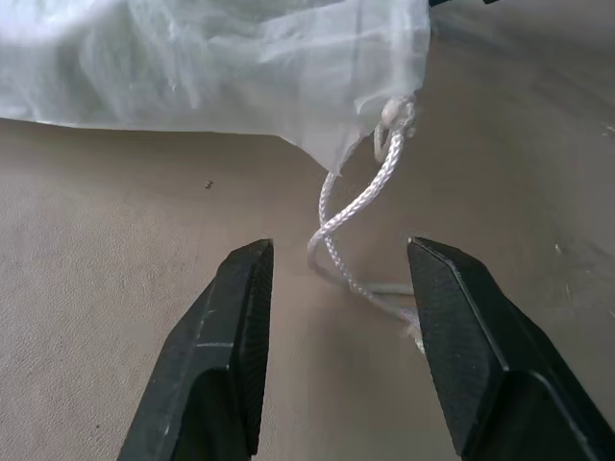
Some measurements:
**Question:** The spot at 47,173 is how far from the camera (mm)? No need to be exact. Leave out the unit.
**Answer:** 132

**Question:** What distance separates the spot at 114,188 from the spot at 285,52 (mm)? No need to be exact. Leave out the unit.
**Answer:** 79

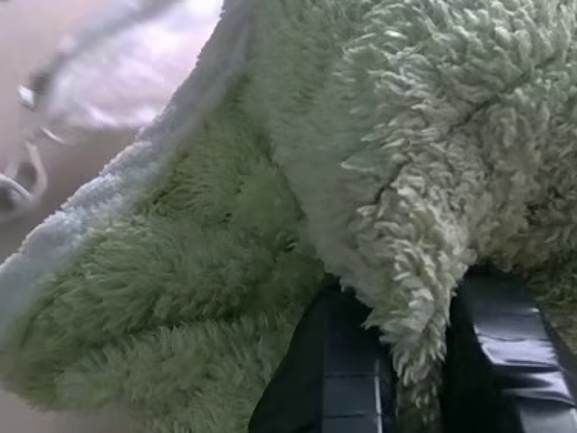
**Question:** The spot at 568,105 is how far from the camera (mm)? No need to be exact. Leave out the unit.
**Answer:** 73

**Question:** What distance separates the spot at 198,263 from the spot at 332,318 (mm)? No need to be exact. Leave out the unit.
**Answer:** 40

